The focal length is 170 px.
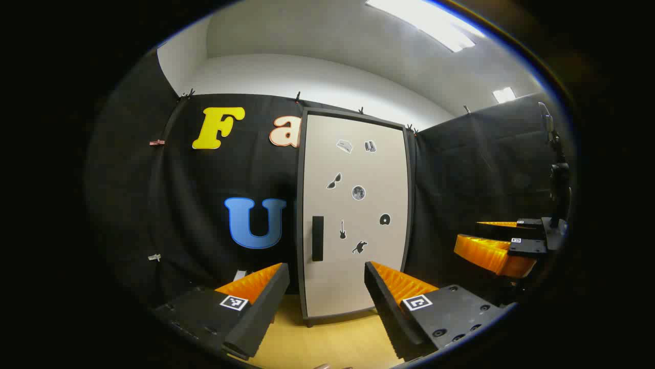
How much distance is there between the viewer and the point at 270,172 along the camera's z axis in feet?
2.773

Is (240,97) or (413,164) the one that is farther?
(413,164)

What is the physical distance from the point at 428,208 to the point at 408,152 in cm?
84.5

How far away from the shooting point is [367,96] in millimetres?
1364

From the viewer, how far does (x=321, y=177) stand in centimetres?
46.6

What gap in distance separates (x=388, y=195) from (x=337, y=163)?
0.205m

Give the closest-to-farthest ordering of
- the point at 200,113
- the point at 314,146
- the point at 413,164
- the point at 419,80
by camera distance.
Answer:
1. the point at 314,146
2. the point at 200,113
3. the point at 413,164
4. the point at 419,80

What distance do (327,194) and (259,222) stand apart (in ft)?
1.683

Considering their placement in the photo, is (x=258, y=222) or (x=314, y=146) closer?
(x=314, y=146)

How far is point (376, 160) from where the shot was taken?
1.676 feet

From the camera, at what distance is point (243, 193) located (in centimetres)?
78.0

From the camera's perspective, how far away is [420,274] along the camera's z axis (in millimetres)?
995

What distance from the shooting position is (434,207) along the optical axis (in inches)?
41.52

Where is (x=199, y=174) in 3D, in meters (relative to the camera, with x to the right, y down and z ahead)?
(-0.686, -0.079, 0.699)

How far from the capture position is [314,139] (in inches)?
18.73

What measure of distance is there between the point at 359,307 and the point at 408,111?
2.063 meters

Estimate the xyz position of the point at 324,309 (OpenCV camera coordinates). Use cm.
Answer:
(-0.3, 50.3, 43.5)

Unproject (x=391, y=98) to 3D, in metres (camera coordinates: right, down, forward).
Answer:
(0.753, -1.161, 1.515)

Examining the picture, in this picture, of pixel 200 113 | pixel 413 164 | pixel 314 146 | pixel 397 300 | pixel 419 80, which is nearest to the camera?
pixel 397 300

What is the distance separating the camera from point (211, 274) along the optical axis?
64.2 cm

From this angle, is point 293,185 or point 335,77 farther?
point 335,77

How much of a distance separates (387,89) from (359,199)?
6.069ft

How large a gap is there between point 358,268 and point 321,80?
158.6 cm
